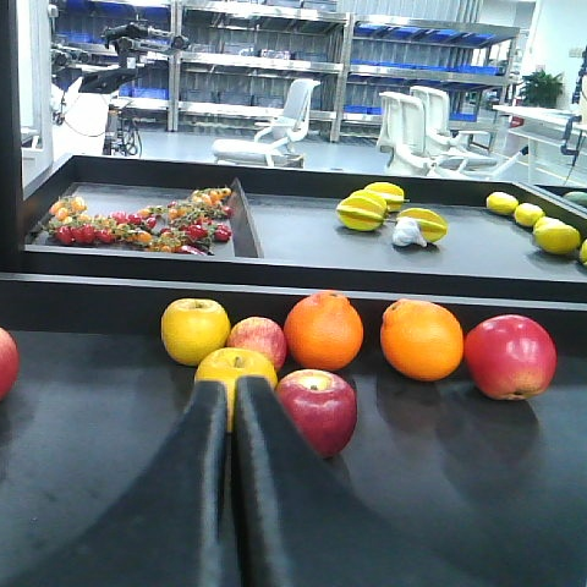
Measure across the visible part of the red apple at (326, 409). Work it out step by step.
True span ≈ 7.8 cm
Endpoints: (300, 370), (348, 442)
Apparent span = √((348 - 300)² + (442 - 370)²) = 87 px
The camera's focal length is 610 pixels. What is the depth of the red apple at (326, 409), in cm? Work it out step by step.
Depth = focal length × true span / apparent span = 610 × 7.8 / 87 = 54.7 cm
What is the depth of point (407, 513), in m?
0.510
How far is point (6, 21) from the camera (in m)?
0.711
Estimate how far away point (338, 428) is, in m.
0.545
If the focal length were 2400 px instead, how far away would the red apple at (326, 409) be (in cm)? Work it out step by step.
Depth = focal length × true span / apparent span = 2400 × 7.8 / 87 = 215.2 cm
